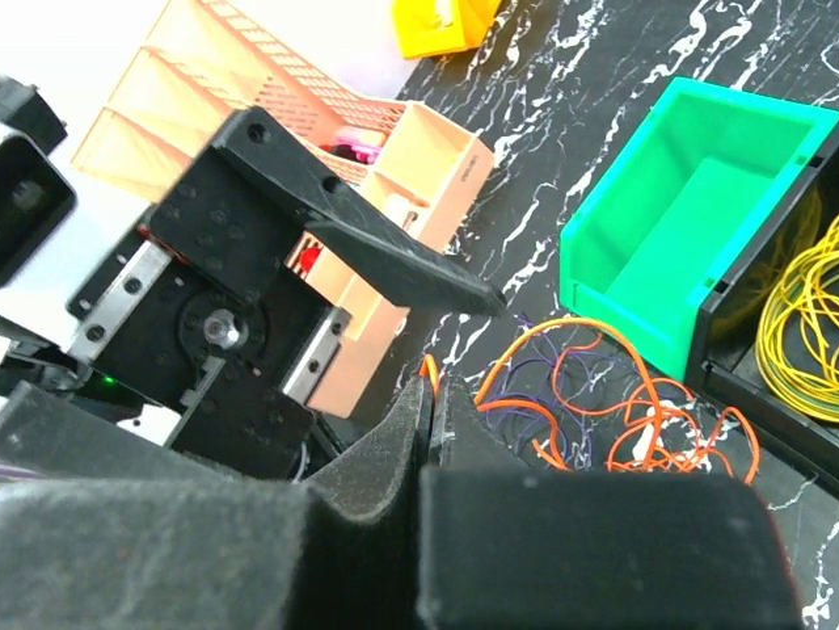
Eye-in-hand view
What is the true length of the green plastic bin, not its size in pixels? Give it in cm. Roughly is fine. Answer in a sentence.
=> I'd say 17 centimetres.
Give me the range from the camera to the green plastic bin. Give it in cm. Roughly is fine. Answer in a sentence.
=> It's about 44 centimetres away.
